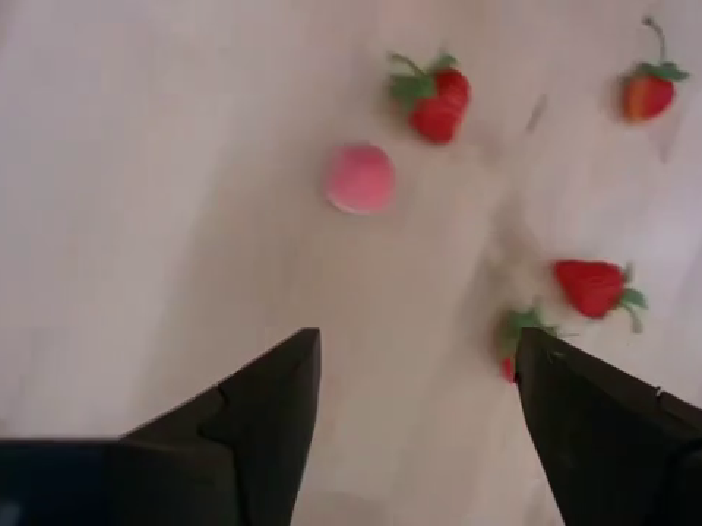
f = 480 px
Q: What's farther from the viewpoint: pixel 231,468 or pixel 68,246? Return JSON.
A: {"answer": "pixel 68,246"}
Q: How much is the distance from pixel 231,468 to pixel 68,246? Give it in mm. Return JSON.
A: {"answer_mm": 186}
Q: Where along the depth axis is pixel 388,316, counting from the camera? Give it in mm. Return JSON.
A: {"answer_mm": 247}
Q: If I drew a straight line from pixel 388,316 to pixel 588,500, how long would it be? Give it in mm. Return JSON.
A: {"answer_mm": 183}
